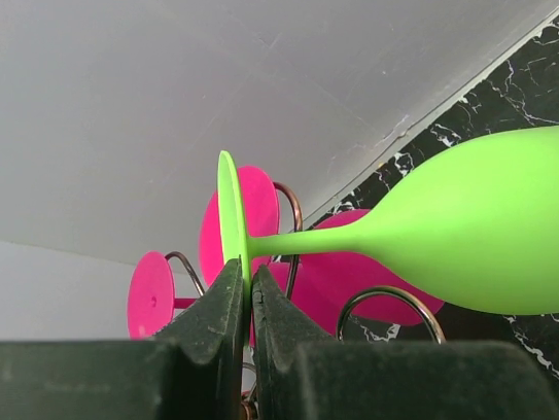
what depth is the point at 257,99 at
I need it in cm. Answer: 49.4
Determine whether the point at 25,70 is located at a distance greater than 20 centimetres from the camera. (Y/N) Answer: Y
Now determine: the point at 337,260 or the point at 205,102, which is farther from the camera? Answer: point at 205,102
More than 30 centimetres between the camera and the point at 492,74? (Y/N) Answer: Y
